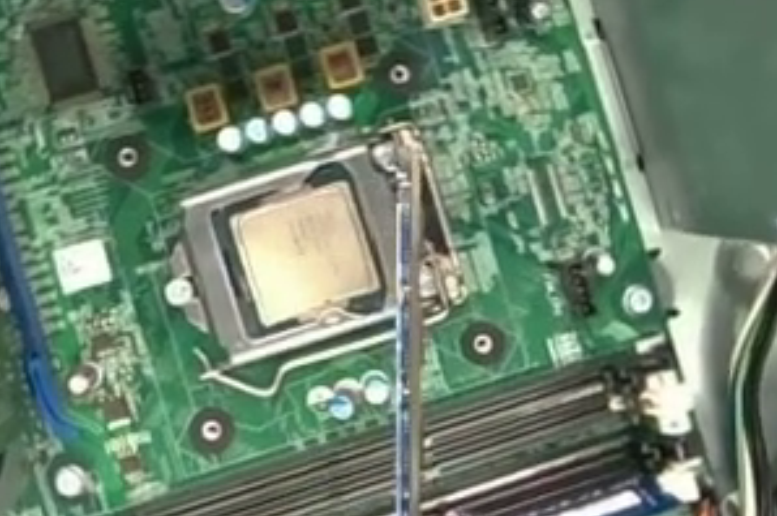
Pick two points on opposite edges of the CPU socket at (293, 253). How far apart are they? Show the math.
Physical size ≈ 4.5 cm
Endpoints: (271, 173), (319, 341)
Size in pixels = sqrt((319 - 271)^2 + (341 - 173)^2) = 175 px
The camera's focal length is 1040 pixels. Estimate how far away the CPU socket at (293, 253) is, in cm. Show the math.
Distance = focal length * physical size / size in pixels = 1040 * 4.5 / 175 = 26.7 cm
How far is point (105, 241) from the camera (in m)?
0.272
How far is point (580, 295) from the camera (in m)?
0.271
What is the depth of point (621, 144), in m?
0.285
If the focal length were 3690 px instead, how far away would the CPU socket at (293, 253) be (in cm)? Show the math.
Distance = focal length * physical size / size in pixels = 3690 * 4.5 / 175 = 94.9 cm
